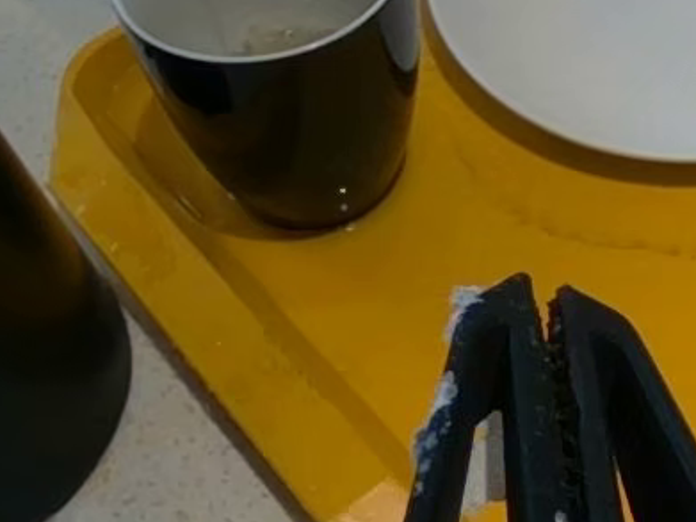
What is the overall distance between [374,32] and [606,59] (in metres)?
0.12

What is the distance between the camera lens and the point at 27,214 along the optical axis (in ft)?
1.11

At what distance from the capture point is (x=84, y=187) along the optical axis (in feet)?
1.33

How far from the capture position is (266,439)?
0.34 metres

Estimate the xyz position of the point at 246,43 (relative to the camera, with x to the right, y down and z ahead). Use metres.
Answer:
(-0.035, -0.076, 0.415)

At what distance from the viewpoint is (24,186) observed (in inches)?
13.51

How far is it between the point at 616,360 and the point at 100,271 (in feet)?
1.01

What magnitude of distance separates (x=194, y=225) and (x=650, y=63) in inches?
7.00

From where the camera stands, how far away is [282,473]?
33.4 cm

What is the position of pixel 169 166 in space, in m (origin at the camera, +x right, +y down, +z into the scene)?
(-0.065, -0.035, 0.438)

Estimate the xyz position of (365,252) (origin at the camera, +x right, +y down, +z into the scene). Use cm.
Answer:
(0.7, -0.3, 40.7)

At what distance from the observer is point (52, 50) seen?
48.8cm

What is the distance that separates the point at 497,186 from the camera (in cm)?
41.7

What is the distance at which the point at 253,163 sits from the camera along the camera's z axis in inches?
14.72

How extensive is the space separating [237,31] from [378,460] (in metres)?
0.17

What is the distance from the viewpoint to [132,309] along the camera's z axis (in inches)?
15.97

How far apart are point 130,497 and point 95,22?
0.22 meters

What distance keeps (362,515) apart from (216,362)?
71 millimetres
